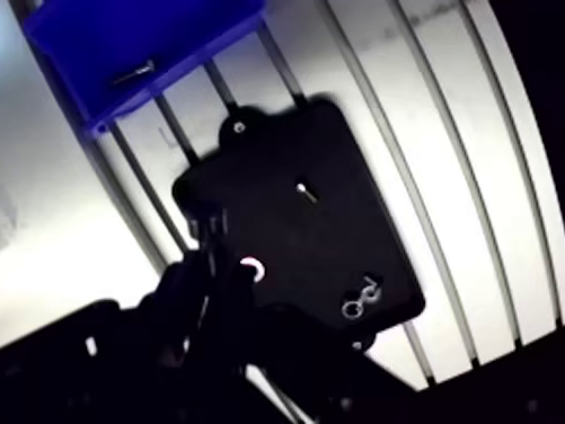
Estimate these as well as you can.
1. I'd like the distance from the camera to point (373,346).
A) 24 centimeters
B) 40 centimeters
B
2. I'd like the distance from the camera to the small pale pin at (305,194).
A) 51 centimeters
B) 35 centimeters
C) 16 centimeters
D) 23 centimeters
B
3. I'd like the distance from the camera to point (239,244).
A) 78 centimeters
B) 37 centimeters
B
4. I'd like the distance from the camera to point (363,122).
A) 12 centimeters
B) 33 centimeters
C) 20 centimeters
B
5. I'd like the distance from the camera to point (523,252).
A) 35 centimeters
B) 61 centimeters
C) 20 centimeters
A
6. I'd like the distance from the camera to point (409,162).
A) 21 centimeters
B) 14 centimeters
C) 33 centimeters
C
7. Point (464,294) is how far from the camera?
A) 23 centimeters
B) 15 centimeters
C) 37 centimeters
C
